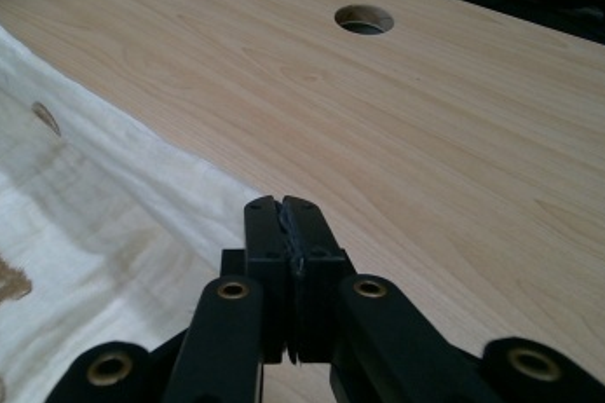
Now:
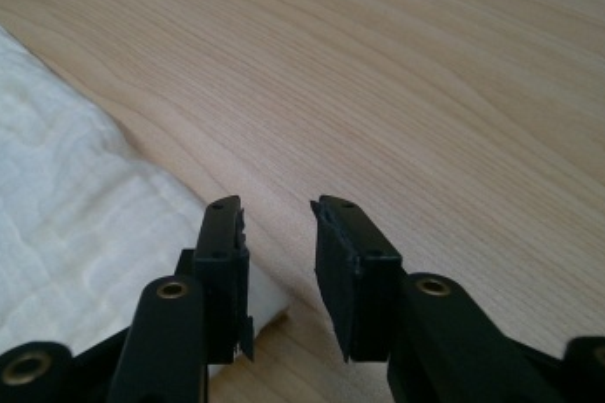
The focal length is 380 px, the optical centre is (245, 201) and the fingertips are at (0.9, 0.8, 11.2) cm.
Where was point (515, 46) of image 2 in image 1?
[396, 160]
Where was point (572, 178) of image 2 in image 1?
[431, 269]
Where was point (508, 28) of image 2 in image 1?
[392, 145]
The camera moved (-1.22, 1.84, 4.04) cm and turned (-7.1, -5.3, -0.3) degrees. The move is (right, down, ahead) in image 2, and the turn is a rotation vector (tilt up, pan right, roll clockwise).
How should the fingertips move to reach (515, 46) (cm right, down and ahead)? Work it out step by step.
Match in image 1: (396, 160)
Lens distortion: small
Without the rotation = (396, 160) rotated by (7.1, 5.3, 0.3) degrees = (443, 110)
Shift in x = 443 − 515 = -72 px
Pixels from centre = 443 − 245 = 198 px
Depth = (focal length × move right − pixels from centre × move ahead) / shift = (380 × (-1.22) − 198 × 4.04) / (-72) = (-463.6 − 799.92) / (-72) = -1263.52 / (-72) = 17.5 cm
Right of the camera ≈ 12.6 cm
Down from the camera ≈ -7.3 cm
Offset = (right, down, depth) − fingertips = (12.6, -7.3, 17.5) − (0.9, 0.8, 11.2) = (11.7, -8.1, 6.3) cm
Between the fingers? no
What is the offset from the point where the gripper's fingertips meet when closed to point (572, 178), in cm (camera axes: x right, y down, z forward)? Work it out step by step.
Match in image 1: (431, 269)
Lens distortion: small
Without the rotation = (431, 269) rotated by (7.1, 5.3, 0.3) degrees = (473, 225)
Shift in x = 473 − 572 = -99 px
Pixels from centre = 473 − 245 = 228 px
Depth = (focal length × move right − pixels from centre × move ahead) / shift = (380 × (-1.22) − 228 × 4.04) / (-99) = (-463.6 − 921.12) / (-99) = -1384.72 / (-99) = 14.0 cm
Right of the camera ≈ 12.2 cm
Down from the camera ≈ -0.9 cm
Offset = (right, down, depth) − fingertips = (12.2, -0.9, 14.0) − (0.9, 0.8, 11.2) = (11.3, -1.7, 2.8) cm
Between the fingers? no
